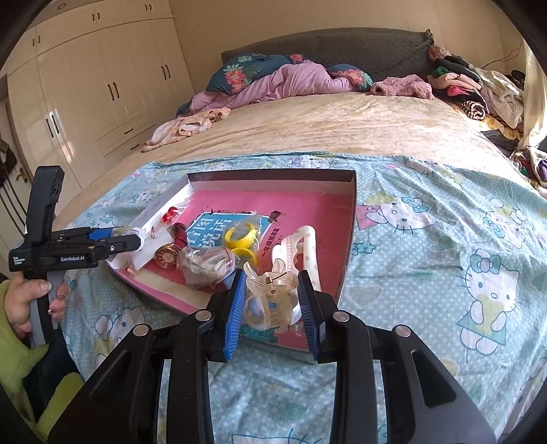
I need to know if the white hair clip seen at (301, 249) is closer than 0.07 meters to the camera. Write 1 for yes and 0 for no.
0
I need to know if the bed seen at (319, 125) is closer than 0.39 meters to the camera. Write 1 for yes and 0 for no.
0
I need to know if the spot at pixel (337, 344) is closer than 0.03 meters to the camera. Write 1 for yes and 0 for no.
0
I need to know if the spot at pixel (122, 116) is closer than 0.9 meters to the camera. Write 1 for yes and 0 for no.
0
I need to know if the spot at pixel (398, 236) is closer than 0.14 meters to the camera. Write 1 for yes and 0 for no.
0
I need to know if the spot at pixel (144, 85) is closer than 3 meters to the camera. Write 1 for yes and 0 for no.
1
